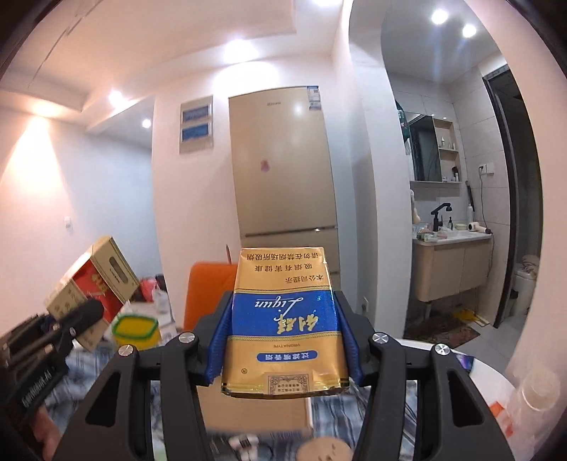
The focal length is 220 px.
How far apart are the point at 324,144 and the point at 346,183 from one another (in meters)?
0.58

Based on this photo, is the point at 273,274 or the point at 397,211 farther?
the point at 397,211

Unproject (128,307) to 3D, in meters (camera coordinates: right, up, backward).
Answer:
(-1.948, -0.860, -2.136)

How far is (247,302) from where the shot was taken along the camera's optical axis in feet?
0.34

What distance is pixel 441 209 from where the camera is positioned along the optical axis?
145.2 centimetres

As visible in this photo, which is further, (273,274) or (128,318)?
(128,318)

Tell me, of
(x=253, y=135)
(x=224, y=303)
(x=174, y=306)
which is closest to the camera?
(x=224, y=303)

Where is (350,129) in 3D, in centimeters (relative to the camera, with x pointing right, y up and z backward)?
(48.3, 79.0, -138.1)

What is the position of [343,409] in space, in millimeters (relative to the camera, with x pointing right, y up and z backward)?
(106, -301, -287)

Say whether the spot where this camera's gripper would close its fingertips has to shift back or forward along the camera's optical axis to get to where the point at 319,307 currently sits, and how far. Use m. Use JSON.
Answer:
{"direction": "back", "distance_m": 0.029}

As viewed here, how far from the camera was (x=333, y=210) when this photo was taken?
3.553 ft

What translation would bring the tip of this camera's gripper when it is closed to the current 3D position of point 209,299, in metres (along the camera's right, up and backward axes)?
(-0.281, -0.191, -0.637)

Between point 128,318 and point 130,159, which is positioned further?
point 130,159

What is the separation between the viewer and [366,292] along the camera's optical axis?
1.42 m

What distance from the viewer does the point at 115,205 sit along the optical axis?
2321 mm

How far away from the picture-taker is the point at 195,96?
1488mm

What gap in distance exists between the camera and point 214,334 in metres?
0.08

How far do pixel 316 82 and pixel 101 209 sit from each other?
284.9 centimetres

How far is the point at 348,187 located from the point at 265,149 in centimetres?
77.4

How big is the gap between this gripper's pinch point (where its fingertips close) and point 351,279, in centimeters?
165.1

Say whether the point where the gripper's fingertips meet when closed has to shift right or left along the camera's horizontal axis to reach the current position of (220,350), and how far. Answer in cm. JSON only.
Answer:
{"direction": "left", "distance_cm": 2.8}

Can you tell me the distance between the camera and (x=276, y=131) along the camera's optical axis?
3.404 feet

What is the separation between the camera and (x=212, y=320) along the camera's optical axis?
9.0cm

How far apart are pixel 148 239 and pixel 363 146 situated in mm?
3220

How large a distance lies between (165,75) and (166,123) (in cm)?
51.1

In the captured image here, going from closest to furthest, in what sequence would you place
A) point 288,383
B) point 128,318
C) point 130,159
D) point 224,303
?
point 288,383 → point 224,303 → point 128,318 → point 130,159

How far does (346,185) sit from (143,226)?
296.7 cm
